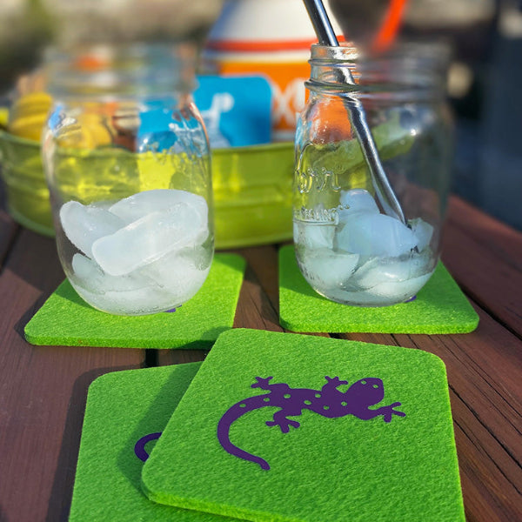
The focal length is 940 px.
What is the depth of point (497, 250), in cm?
54.1
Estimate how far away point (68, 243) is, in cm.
45.2
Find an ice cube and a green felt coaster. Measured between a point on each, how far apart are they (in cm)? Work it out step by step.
Ice cube: pixel (149, 239), depth ≈ 43.6 cm
Green felt coaster: pixel (143, 328), depth ≈ 43.8 cm
Difference in the image plane ≈ 4.1 cm
Depth difference = 43.8 − 43.6 = 0.2 cm
Total distance = √(difference in the image plane² + depth difference²) = √(4.1² + 0.2²) = 4.1 cm
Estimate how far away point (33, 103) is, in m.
0.552
